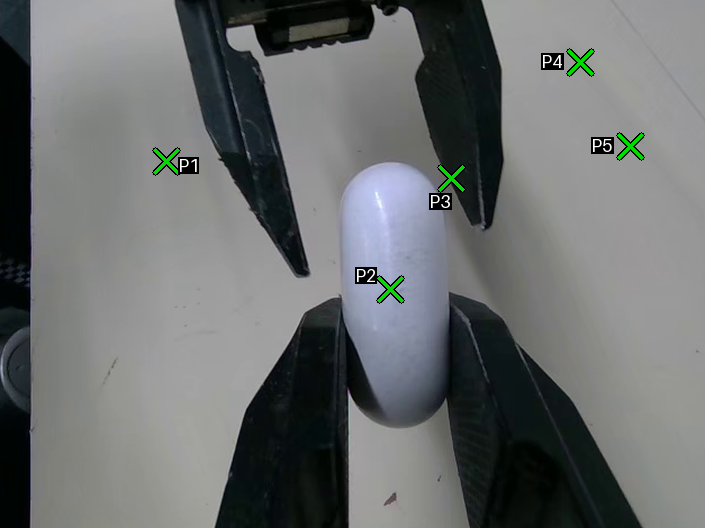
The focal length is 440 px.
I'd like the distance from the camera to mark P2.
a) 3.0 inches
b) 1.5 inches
a
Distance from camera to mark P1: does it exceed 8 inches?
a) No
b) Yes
b
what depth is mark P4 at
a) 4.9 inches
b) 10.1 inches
b
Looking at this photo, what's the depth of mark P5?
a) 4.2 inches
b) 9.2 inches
b
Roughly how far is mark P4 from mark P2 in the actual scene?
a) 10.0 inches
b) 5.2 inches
a
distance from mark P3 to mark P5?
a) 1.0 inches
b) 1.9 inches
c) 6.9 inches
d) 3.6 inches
c
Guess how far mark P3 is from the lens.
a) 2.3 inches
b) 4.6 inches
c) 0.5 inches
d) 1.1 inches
b
